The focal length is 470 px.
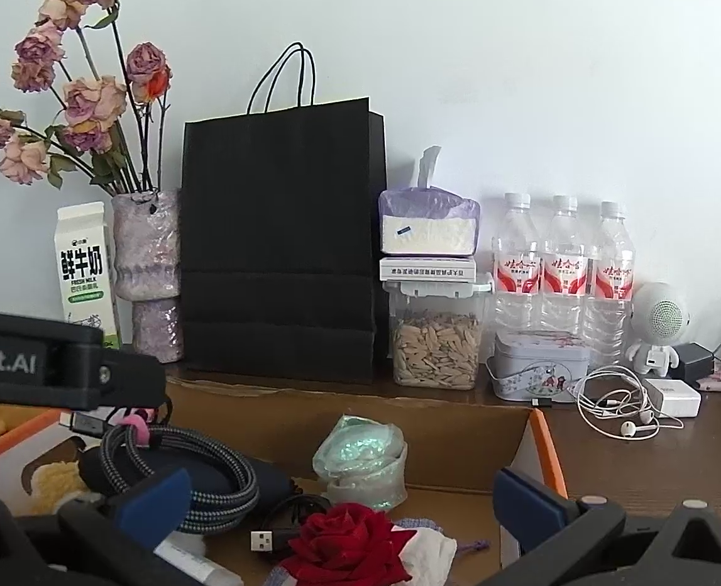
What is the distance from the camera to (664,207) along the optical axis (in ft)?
1.76

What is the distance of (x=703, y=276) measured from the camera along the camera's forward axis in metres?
0.54

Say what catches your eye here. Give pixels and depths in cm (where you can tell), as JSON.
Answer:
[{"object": "white cloth pouch", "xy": [430, 554], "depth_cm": 20.2}, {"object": "red rose", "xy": [349, 554], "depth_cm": 17.8}, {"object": "box", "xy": [468, 428], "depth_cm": 30.3}, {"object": "black USB cable", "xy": [280, 535]}]

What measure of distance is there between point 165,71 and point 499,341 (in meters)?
0.47

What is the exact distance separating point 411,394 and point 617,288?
0.29m

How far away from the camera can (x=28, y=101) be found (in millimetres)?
724

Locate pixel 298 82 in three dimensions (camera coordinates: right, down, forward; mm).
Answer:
(-84, -299, 609)

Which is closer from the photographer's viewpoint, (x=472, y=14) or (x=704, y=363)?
(x=704, y=363)

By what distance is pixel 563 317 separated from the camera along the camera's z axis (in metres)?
0.54

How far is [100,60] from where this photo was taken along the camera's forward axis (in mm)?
674

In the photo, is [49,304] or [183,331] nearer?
[183,331]

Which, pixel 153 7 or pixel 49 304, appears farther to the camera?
pixel 49 304

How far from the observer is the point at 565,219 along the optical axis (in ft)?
1.80

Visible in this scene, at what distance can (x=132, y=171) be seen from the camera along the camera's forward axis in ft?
1.91

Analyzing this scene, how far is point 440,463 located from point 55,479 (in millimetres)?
257

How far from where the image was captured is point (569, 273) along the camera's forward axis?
21.08 inches

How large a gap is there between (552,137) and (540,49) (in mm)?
127

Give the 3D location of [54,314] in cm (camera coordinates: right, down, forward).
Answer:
(-60.4, 2.3, 78.5)
